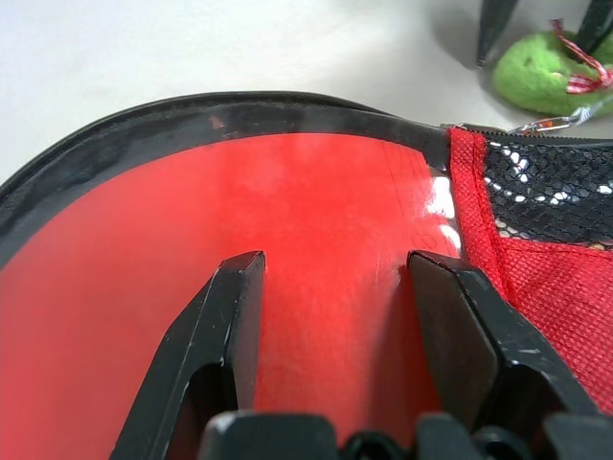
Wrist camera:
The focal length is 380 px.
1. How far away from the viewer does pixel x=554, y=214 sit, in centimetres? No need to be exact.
12 centimetres
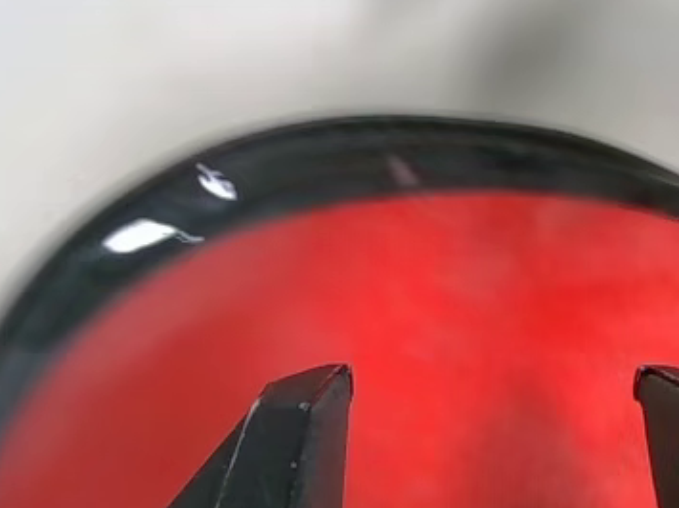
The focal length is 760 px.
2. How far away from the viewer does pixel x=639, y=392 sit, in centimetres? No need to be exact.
11 centimetres
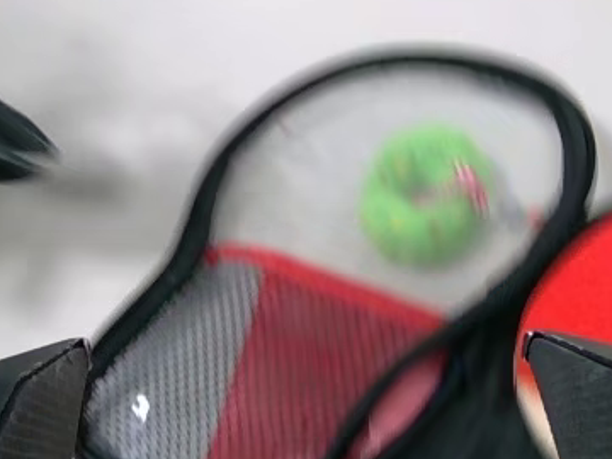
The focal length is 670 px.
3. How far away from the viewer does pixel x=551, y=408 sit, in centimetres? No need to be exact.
10 centimetres
